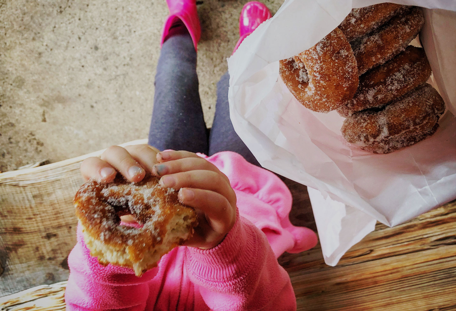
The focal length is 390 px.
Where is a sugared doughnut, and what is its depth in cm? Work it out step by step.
Pixel: (147, 214)
Endpoints: (76, 213), (193, 231)
Size in the image = sqrt((193 - 76)**2 + (231 - 213)**2) = 118 px
Real size ~ 6.8 cm
Depth = focal length * real size / size in the image = 390 * 6.8 / 118 = 22.5 cm
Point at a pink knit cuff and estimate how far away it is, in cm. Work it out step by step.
Pixel: (227, 254)
Endpoints: (195, 275), (258, 234)
Size in the image = sqrt((258 - 195)**2 + (275 - 234)**2) = 75 px
Real size ~ 5.6 cm
Depth = focal length * real size / size in the image = 390 * 5.6 / 75 = 29.1 cm
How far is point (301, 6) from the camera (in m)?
0.26
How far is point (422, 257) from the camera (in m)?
0.37
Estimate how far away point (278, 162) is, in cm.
28.2
